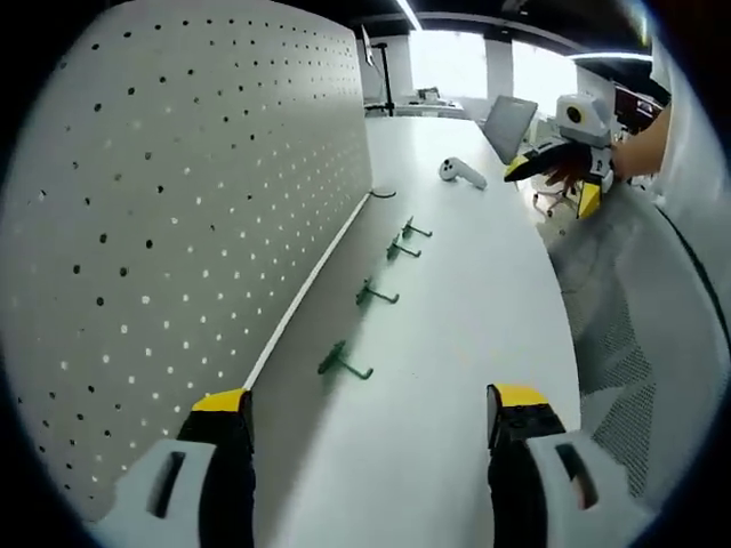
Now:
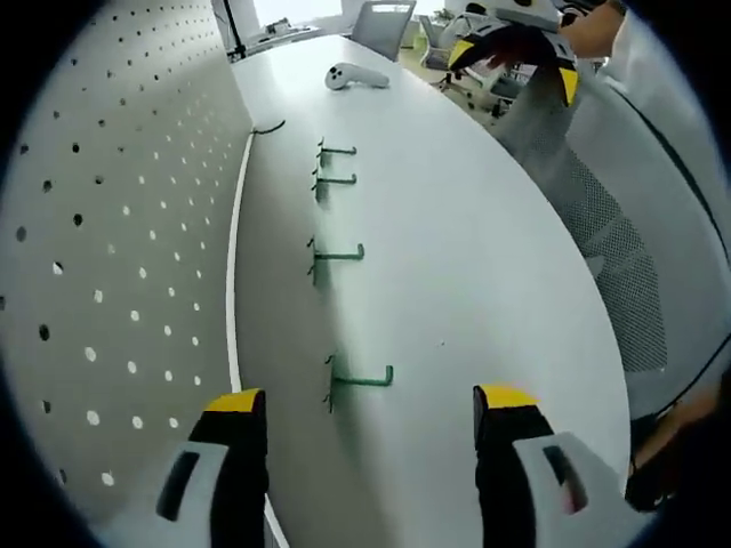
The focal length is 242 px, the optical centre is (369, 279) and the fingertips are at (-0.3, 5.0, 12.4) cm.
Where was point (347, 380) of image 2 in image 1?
[342, 362]
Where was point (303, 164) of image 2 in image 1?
[390, 231]
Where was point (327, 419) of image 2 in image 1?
[316, 376]
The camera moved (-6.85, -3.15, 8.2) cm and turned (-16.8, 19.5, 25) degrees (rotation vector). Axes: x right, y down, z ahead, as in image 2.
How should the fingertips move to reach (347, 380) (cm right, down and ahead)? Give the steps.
Match in image 1: (342, 362)
Lens distortion: small
With the camera's turn undone = (342, 362) rotated by (16.8, -19.5, -25) degrees = (283, 314)
Disparity in y = 314 - 380 = -66 px
Pixels from centre = 314 - 279 = 35 px
Depth = (focal length × move down - pixels from centre × move ahead) / disparity = (242 × (-3.15) - 35 × 8.2) / (-66) = (-762.3 - 287) / (-66) = -1049.3 / (-66) = 15.9 cm
Right of the camera ≈ -1.5 cm
Down from the camera ≈ 7.1 cm
Offset = (right, down, depth) - fingertips = (-1.5, 7.1, 15.9) - (-0.3, 5.0, 12.4) = (-1.2, 2.1, 3.5) cm
Is that point where the fingertips would close? no
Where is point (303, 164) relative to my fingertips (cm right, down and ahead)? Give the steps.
Match in image 1: (390, 231)
Lens distortion: too large to triangulate
Depth ≈ 26.0 cm
Right of the camera ≈ -7.9 cm
Down from the camera ≈ -13.7 cm
Offset = (right, down, depth) - fingertips = (-7.9, -13.7, 26.0) - (-0.3, 5.0, 12.4) = (-7.6, -18.7, 13.6) cm
Is that point where the fingertips would close? no
